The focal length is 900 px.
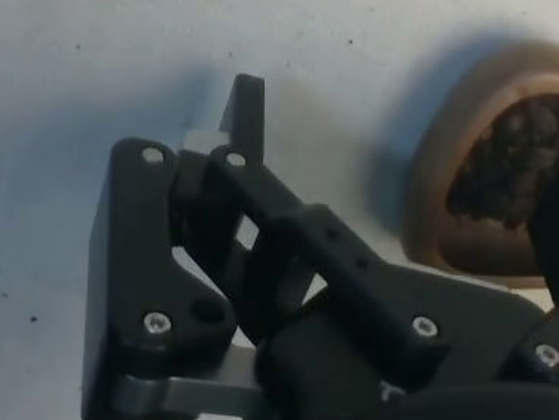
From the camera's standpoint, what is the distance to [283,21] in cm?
25.1

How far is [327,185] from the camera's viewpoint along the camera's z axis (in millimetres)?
280

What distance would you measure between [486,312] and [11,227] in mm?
169

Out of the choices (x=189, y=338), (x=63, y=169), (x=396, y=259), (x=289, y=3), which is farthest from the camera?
(x=396, y=259)

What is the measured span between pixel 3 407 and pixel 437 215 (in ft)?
0.55

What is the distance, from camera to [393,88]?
26.4 centimetres

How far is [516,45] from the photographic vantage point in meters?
0.26

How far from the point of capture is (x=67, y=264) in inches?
11.37

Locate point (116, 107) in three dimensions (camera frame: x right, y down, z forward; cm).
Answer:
(-4.6, -2.9, 26.0)

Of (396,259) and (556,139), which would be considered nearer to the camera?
(556,139)

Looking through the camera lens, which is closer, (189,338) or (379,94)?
(189,338)

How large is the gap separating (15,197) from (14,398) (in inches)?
3.32

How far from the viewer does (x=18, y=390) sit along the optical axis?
0.32 meters

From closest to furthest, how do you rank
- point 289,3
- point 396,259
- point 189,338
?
point 189,338 < point 289,3 < point 396,259

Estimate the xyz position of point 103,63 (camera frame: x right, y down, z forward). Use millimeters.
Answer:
(-48, -40, 253)

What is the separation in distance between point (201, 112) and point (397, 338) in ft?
0.43

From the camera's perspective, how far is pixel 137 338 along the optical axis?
14.6cm

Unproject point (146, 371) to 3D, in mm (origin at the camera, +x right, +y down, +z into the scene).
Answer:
(-22, 27, 148)

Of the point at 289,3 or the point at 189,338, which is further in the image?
the point at 289,3

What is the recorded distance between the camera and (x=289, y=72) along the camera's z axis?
10.19 inches

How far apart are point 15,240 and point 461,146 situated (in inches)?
5.46

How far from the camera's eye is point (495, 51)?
260 mm

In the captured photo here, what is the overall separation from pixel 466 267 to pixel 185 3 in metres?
0.12
